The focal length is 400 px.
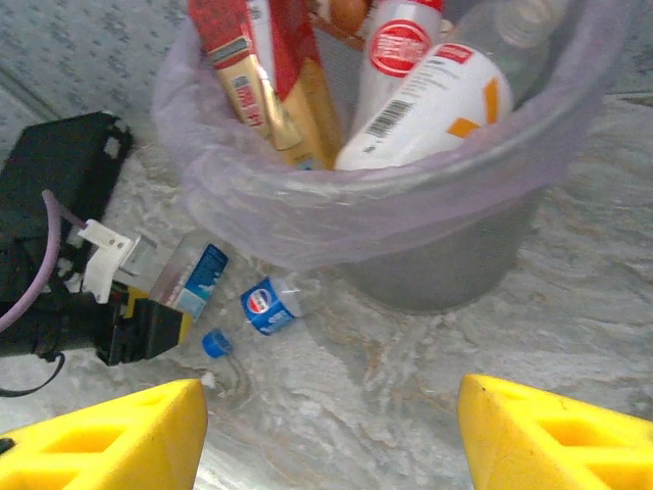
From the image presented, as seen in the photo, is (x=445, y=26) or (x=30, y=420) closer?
(x=445, y=26)

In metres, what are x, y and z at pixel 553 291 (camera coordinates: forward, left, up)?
(0.401, -0.229, -0.047)

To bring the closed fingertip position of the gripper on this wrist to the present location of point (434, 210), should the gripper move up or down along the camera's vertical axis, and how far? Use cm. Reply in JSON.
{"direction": "up", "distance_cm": 5.2}

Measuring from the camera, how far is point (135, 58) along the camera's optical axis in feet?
2.082

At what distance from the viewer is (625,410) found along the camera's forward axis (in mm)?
341

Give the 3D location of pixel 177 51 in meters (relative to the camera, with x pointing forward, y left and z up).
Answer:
(0.270, 0.103, 0.132)

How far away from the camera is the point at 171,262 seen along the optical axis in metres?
0.498

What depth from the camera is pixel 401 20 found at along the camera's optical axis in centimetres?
27.0

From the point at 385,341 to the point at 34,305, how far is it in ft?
1.079

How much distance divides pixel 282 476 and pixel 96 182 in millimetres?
522

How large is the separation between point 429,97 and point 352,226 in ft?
0.293

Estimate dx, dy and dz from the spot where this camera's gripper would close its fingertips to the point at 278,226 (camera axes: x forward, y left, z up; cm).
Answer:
(11.0, 2.6, 4.5)

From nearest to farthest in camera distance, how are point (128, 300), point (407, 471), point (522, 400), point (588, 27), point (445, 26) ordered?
point (522, 400), point (588, 27), point (445, 26), point (407, 471), point (128, 300)

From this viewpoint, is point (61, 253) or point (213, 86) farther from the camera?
point (61, 253)

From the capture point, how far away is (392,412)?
0.395 meters

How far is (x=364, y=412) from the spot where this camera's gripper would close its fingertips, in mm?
339

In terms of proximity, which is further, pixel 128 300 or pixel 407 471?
pixel 128 300

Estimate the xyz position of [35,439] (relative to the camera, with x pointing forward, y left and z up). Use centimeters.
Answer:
(6.4, 4.8, -3.2)

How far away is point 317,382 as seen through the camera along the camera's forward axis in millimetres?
431

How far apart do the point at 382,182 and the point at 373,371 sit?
286 mm

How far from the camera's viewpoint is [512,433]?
0.222 ft

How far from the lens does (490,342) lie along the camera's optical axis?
1.303 feet

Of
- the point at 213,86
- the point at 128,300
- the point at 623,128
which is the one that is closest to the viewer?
the point at 213,86

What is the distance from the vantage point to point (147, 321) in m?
0.401

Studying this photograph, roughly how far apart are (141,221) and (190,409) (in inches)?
23.73

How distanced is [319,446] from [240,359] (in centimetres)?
13.6

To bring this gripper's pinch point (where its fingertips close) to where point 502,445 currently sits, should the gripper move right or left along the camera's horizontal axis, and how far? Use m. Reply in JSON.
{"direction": "right", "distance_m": 0.031}
